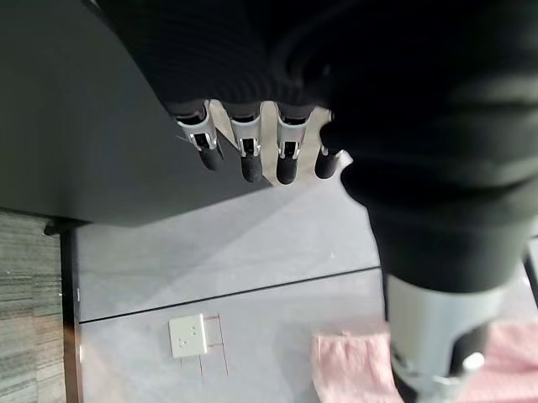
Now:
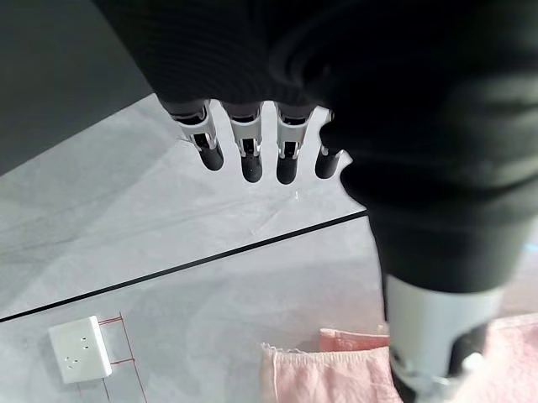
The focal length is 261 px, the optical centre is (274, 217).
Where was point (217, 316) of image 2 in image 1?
[280, 320]
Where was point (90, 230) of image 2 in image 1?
[206, 260]
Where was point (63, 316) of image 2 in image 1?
[180, 312]
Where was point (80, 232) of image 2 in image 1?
[200, 260]
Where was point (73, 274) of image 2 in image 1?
[191, 286]
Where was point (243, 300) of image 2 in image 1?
[297, 312]
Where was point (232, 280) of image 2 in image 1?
[291, 298]
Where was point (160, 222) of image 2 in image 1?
[251, 259]
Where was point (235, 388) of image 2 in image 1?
[287, 367]
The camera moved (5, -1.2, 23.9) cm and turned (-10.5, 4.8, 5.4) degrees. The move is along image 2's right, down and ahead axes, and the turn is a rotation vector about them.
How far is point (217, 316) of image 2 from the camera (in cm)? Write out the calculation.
In image 1: (280, 320)
Lens distortion: small
Without the rotation = (280, 320) rotated by (10.5, -4.8, -5.4) degrees = (265, 268)
Shift in x = 265 − 217 = 48 px
Pixels from centre = 265 − 274 = -9 px
Depth = (focal length × move right − pixels from centre × move ahead) / shift = (261 × 5 − (-9) × 23.9) / 48 = (1305 − (-215.1)) / 48 = 1520.1 / 48 = 31.7 cm
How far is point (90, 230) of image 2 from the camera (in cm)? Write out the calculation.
In image 1: (206, 260)
Lens distortion: small
Without the rotation = (206, 260) rotated by (10.5, -4.8, -5.4) degrees = (185, 220)
Shift in x = 185 − 90 = 95 px
Pixels from centre = 185 − 274 = -89 px
Depth = (focal length × move right − pixels from centre × move ahead) / shift = (261 × 5 − (-89) × 23.9) / 95 = (1305 − (-2127.1)) / 95 = 3432.1 / 95 = 36.1 cm
